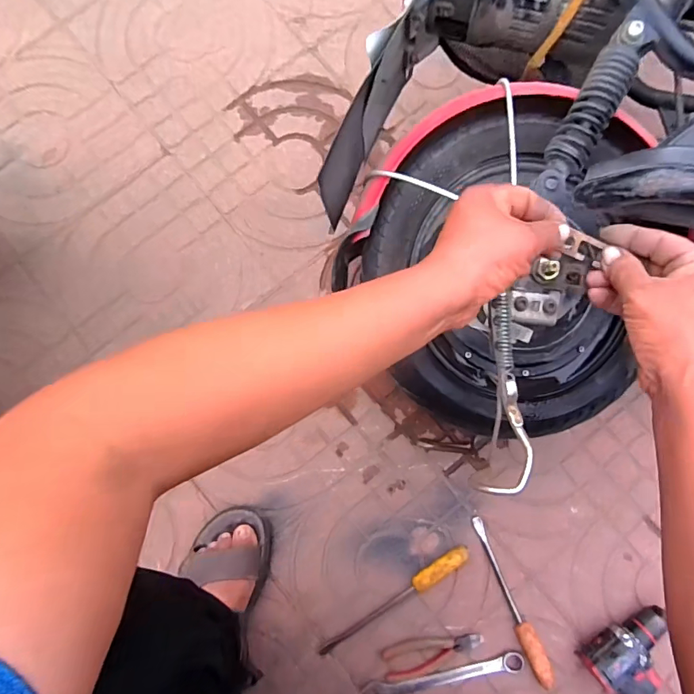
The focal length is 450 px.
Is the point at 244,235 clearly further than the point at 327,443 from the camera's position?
Yes

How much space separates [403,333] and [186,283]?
0.582m

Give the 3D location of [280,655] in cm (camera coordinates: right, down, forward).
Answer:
(-9.6, 45.9, 62.4)

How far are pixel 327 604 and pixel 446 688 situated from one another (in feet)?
0.708

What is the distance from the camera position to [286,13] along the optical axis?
0.917 m

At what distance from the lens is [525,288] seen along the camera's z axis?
1.500 feet

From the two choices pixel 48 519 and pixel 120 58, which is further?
pixel 120 58

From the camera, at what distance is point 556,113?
0.506 m

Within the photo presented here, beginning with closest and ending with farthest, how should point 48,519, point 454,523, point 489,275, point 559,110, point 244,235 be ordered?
point 48,519 → point 489,275 → point 559,110 → point 454,523 → point 244,235

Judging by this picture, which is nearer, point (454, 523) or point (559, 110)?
point (559, 110)

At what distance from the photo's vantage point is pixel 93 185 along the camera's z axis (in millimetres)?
875

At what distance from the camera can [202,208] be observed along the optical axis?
82.4cm

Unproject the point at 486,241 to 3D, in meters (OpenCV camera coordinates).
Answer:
(0.103, -0.072, 0.331)

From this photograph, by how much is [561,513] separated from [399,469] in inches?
10.32

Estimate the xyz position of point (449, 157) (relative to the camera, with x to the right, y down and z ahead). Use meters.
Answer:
(0.118, -0.200, 0.527)

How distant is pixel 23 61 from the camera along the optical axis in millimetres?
927

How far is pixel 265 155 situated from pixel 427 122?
396 mm

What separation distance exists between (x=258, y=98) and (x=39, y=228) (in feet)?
1.369

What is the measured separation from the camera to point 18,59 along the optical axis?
0.928m

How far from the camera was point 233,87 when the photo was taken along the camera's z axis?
875 mm

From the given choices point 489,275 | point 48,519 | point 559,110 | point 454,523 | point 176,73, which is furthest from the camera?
point 176,73

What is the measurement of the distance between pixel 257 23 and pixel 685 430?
95.3 centimetres

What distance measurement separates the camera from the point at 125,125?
2.899 feet
